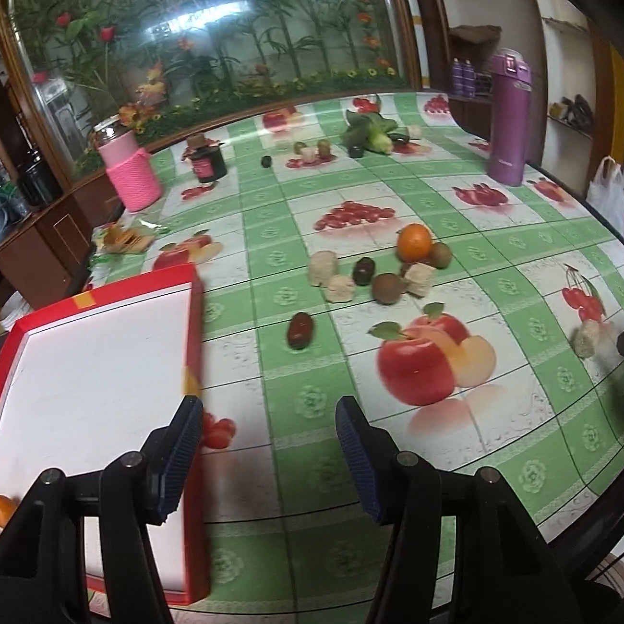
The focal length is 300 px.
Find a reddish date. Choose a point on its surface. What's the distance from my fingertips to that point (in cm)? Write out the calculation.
Where the fingertips would meet: pixel (269, 401), depth ≈ 13.1 cm
Reddish date: pixel (301, 330), depth ≈ 20.4 cm
Ahead = object depth − fingertip depth = 20.4 − 13.1 = 7.3 cm
Right of the fingertips ≈ 2.2 cm
Down from the fingertips ≈ -3.1 cm
Distance = √(ahead² + right² + down²) = √(7.3² + 2.2² + (-3.1)²) = 8.2 cm
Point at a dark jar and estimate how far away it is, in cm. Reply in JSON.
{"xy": [208, 163], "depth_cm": 44.8}
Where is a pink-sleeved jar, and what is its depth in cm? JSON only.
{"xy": [129, 163], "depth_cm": 40.6}
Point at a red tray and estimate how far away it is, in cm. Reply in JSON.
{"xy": [196, 331], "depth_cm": 22.4}
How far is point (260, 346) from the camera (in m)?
0.219
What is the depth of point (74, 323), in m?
0.283
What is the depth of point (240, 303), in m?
0.256
